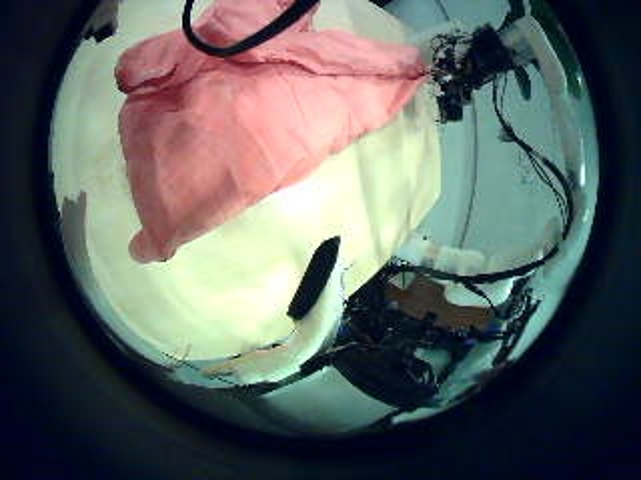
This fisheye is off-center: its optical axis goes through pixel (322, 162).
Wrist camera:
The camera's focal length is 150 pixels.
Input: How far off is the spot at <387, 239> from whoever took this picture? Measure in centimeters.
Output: 35.9 cm
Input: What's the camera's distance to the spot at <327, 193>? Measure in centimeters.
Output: 24.0 cm
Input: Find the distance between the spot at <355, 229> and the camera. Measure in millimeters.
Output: 284 mm
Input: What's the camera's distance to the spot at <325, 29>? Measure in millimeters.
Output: 220 mm
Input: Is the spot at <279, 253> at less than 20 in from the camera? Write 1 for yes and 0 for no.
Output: 1
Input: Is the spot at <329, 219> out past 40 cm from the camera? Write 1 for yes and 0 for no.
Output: 0
